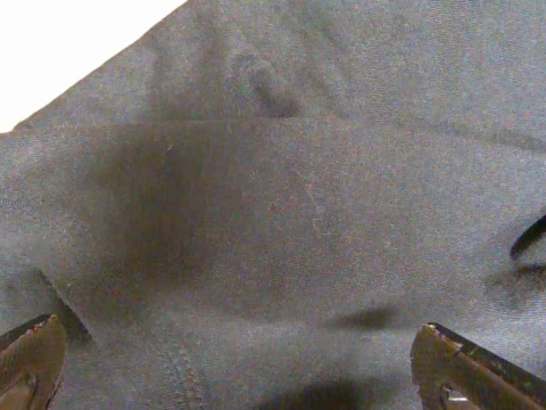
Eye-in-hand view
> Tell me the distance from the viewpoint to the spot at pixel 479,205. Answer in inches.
~7.0 in
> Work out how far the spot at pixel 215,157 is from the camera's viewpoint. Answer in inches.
~6.5 in
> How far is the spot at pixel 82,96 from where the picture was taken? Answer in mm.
~154 mm
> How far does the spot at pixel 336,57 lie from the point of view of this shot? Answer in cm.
~16.7 cm
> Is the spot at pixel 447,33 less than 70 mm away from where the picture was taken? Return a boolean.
False
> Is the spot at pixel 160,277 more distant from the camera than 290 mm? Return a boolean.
False
